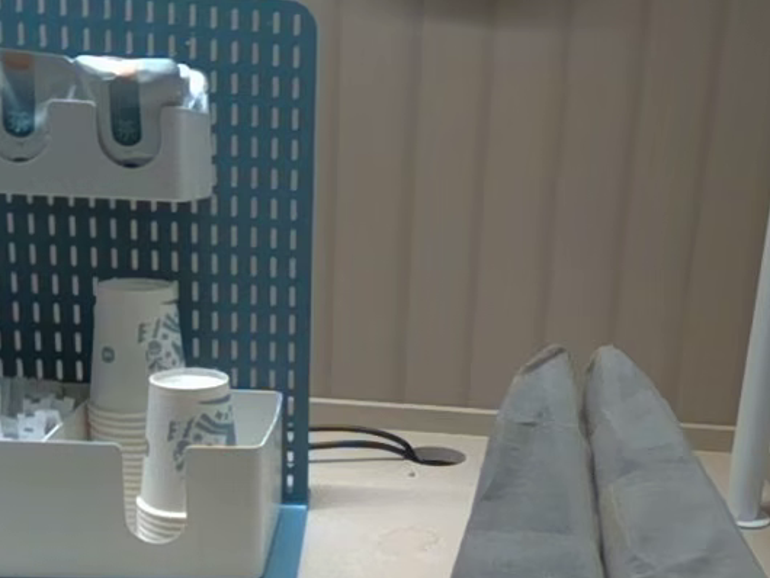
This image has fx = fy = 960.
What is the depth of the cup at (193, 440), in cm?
60.6
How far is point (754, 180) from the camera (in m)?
0.970
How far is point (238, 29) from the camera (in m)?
0.682
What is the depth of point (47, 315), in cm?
71.8
